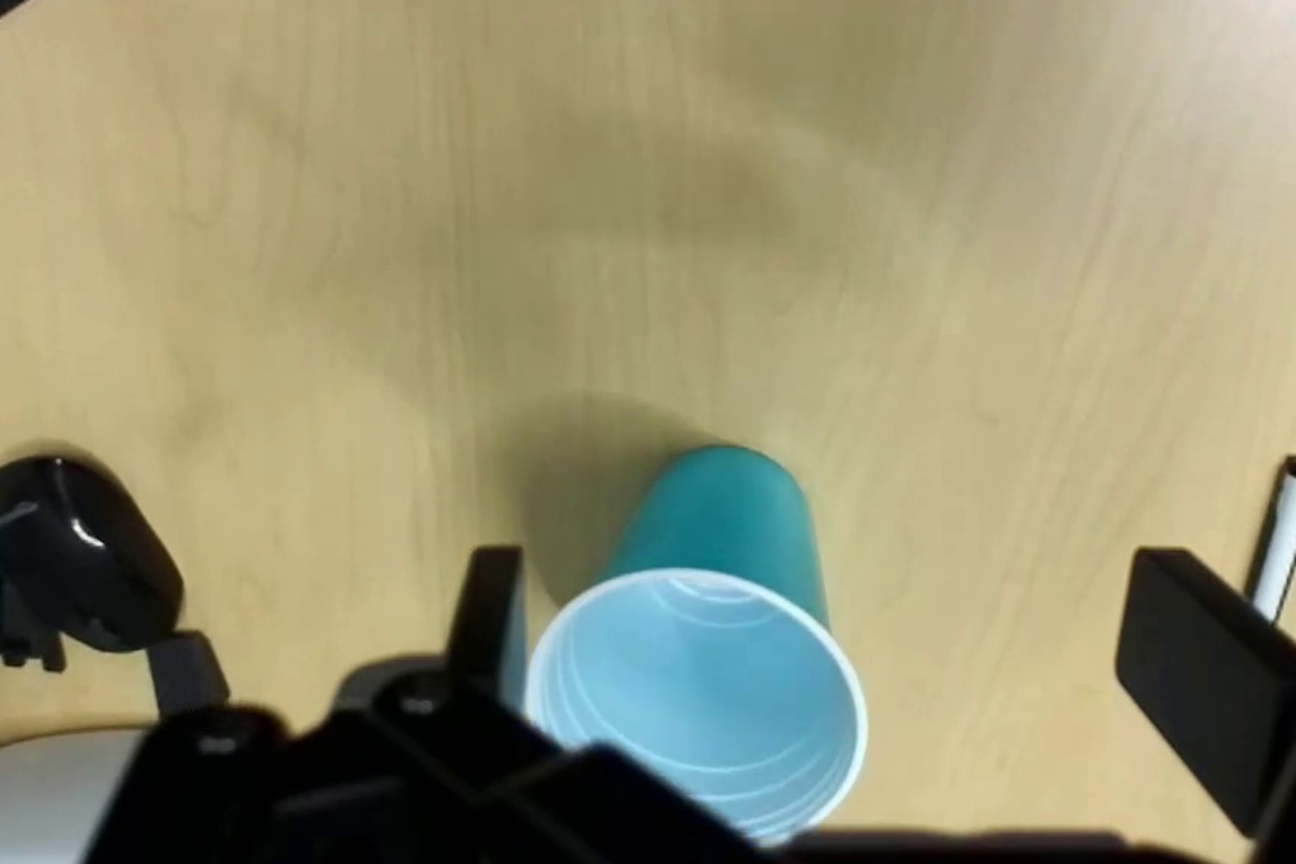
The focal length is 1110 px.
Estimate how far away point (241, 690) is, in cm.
48.3
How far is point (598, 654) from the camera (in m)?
0.36
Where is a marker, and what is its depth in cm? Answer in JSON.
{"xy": [1292, 510], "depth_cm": 37.5}
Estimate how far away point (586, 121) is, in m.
0.36
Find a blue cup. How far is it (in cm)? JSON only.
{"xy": [694, 674], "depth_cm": 38.5}
